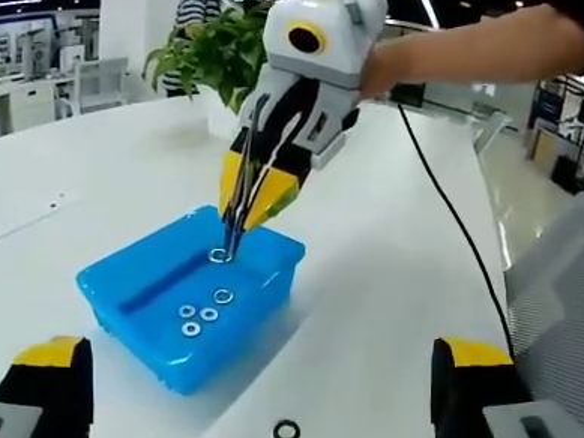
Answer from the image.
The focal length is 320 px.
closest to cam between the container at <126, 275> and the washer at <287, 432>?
washer

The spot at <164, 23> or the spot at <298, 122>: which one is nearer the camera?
spot at <298, 122>

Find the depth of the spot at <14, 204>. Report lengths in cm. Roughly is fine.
35

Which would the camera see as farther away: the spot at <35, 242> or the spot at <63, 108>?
spot at <63, 108>

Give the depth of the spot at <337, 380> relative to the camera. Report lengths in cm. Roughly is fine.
23

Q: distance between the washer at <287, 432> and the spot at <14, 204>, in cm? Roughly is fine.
49

